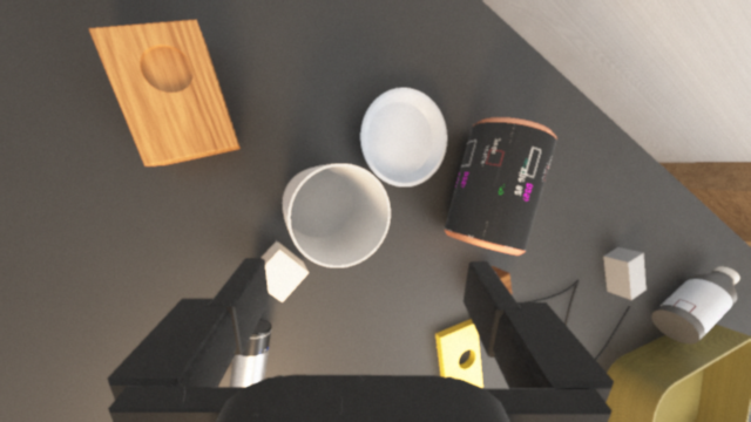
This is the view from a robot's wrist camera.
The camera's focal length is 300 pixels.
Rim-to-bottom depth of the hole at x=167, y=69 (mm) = 4 mm
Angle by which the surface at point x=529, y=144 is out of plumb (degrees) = 71 degrees
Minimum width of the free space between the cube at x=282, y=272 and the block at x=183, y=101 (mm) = 79 mm
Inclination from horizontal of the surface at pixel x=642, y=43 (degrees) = 90 degrees
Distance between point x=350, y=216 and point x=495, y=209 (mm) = 123 mm
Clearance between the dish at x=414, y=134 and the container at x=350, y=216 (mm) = 21 mm
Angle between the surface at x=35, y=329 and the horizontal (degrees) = 0 degrees
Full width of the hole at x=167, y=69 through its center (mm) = 26 mm
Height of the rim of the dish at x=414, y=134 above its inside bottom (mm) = 10 mm
